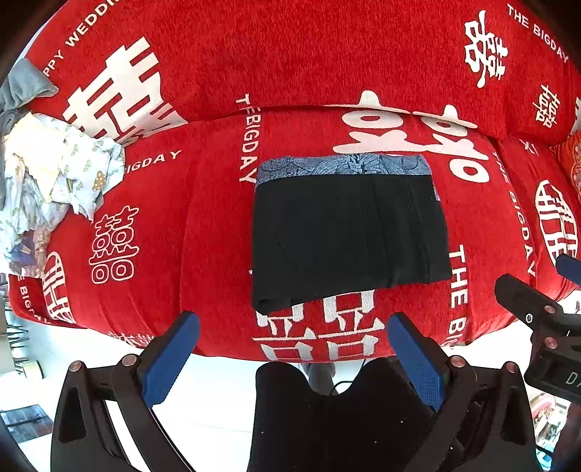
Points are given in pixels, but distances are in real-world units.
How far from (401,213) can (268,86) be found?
34.2 cm

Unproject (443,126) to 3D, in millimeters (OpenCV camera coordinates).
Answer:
(357, -282, 384)

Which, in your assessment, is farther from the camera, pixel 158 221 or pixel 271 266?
pixel 158 221

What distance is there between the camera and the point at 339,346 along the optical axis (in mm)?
337

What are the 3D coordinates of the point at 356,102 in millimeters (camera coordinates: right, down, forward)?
(130, -286, 369)

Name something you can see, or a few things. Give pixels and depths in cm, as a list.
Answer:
- sofa [218, 225]: 38.7 cm

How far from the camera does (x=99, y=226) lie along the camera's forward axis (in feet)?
1.350

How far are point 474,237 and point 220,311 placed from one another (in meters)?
0.474

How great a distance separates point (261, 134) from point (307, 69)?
167mm

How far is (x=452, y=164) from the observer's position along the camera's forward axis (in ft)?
1.159

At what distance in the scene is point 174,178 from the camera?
433 mm

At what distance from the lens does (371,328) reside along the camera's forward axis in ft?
1.064

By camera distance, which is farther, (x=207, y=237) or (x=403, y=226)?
(x=207, y=237)

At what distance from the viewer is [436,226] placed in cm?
26.8

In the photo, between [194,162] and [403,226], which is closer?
[403,226]

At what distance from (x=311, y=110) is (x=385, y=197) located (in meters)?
0.274

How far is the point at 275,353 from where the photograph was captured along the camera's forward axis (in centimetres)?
35.7

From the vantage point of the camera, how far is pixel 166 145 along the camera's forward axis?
17.96 inches
